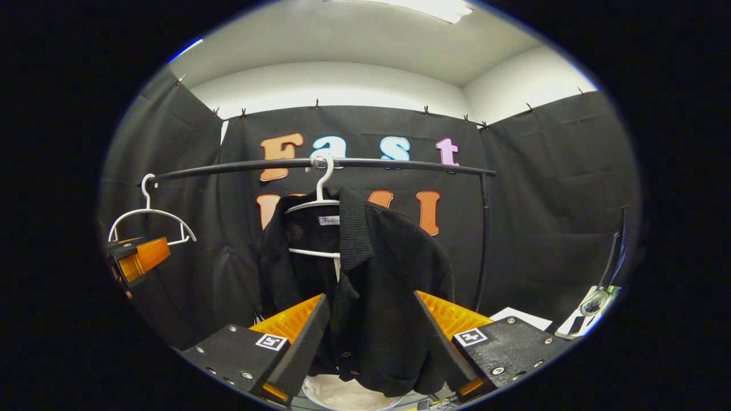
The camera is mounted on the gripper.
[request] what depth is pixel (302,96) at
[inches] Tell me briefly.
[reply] It's roughly 54.1 in from the lens.
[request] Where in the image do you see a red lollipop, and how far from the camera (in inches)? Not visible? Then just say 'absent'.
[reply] absent
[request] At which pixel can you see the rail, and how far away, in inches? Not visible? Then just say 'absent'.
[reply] (320,164), 12.9 in
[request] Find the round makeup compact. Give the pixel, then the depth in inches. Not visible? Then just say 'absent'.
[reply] absent
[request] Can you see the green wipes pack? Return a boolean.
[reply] False
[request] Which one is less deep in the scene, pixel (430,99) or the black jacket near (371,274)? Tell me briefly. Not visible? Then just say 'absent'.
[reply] That would be the black jacket near (371,274).
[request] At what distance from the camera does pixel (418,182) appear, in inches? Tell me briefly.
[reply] 46.2 in or so.
